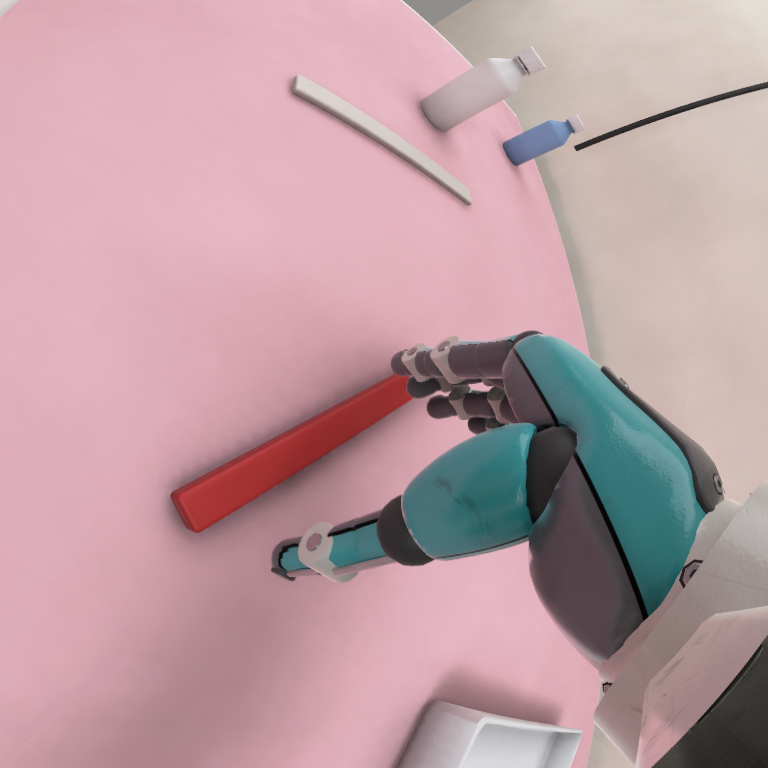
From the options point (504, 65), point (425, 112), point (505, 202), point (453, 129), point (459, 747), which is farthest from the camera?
point (505, 202)

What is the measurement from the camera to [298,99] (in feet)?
0.64

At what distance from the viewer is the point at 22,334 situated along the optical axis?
0.09m

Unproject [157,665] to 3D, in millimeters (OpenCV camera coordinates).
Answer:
(-79, 98, 93)

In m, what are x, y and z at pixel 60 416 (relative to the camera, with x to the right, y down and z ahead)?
(-0.102, 0.010, 0.092)

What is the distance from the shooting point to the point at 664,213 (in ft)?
1.79

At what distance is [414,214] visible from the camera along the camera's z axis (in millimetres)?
261

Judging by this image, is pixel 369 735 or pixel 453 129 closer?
pixel 369 735

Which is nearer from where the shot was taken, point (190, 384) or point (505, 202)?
point (190, 384)

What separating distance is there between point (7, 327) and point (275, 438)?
0.11 metres

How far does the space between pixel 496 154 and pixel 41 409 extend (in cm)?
56.2

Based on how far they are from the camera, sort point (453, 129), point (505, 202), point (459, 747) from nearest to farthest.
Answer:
point (459, 747), point (453, 129), point (505, 202)

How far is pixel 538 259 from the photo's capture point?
18.32 inches

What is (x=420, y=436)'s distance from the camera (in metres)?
0.22

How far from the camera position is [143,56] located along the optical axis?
119 mm

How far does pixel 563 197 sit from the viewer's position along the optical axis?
2.283ft

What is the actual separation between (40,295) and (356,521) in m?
0.12

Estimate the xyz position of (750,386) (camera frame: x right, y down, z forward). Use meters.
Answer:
(0.605, 0.004, 0.434)

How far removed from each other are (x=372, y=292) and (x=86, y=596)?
0.20 m

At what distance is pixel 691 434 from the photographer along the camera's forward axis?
0.51m

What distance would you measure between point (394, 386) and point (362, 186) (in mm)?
132

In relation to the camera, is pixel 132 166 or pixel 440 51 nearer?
pixel 132 166

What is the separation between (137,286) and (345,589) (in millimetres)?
154
